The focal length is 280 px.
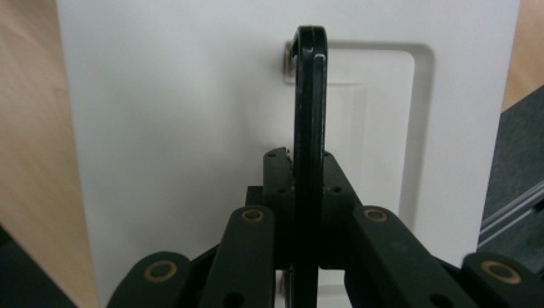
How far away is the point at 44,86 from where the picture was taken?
22.1 centimetres

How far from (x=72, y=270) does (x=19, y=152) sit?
0.11 meters

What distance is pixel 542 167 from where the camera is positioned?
3.457ft

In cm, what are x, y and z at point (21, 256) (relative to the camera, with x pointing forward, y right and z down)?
(24.3, -21.9, 8.9)

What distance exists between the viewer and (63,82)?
22.2 centimetres

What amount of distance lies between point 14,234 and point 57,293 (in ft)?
0.21

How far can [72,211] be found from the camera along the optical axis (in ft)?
0.78

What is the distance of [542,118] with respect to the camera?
1027 mm

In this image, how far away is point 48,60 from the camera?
0.22 metres

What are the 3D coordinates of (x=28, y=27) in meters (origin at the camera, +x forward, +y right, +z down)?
(0.214, -0.187, -0.098)

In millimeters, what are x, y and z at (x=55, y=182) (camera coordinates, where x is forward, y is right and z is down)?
(232, -181, 24)

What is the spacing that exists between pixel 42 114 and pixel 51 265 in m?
0.13

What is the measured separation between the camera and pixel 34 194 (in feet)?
0.76

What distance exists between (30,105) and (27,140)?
0.03m

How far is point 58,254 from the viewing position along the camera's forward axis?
9.52 inches

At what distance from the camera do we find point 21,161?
22.7 cm

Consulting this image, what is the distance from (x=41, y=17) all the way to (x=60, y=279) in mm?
219
